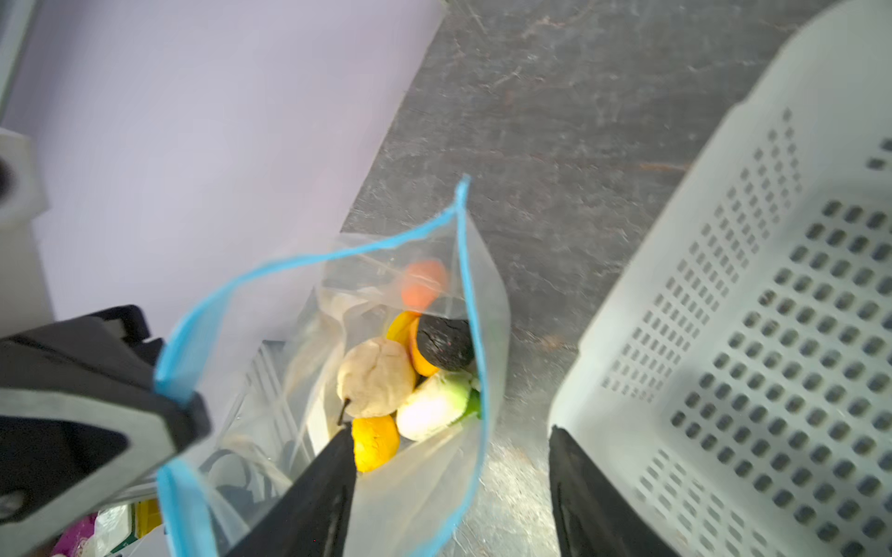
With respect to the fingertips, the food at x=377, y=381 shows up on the left side of the frame.
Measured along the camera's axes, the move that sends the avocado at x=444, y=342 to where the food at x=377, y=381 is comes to 2.4 inches left, 1.4 inches down and 0.6 inches forward.
